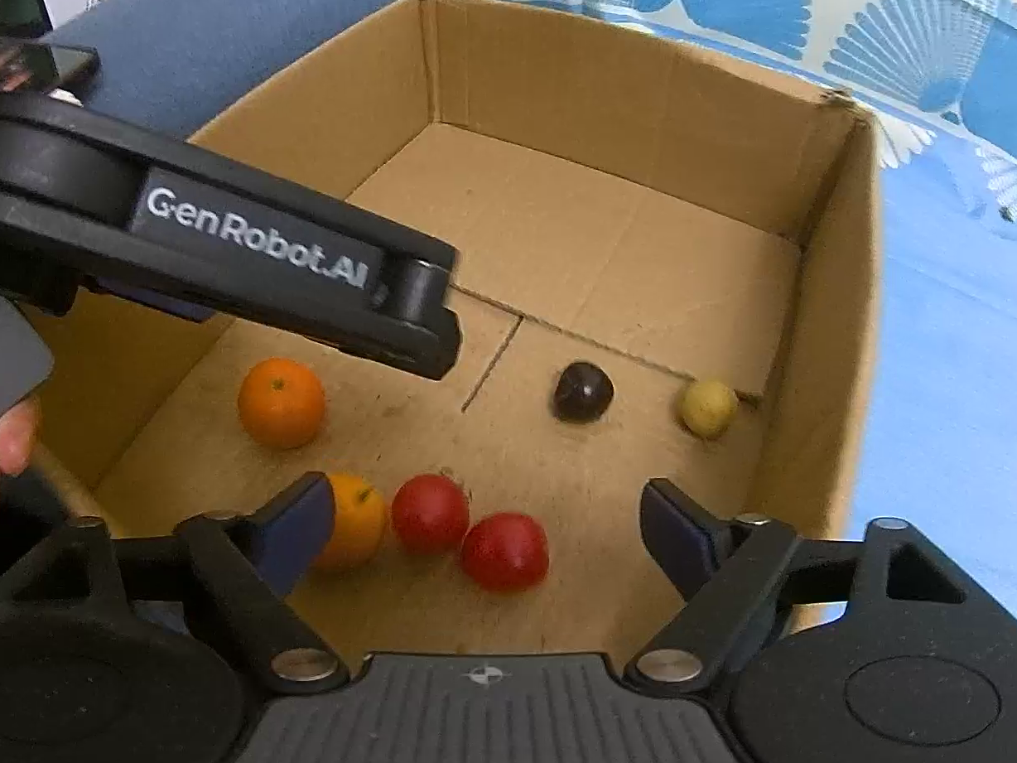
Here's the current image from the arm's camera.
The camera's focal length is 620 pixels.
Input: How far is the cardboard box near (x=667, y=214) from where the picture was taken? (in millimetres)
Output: 354 mm.
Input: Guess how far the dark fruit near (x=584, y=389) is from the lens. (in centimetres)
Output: About 26.0 cm.
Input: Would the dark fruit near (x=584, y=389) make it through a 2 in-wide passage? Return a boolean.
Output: True
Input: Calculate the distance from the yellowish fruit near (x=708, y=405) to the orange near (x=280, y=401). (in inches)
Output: Best guess: 7.1 in.
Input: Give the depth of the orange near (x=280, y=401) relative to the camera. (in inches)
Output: It's roughly 9.6 in from the lens.
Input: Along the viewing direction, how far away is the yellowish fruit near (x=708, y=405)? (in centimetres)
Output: About 25.2 cm from the camera.
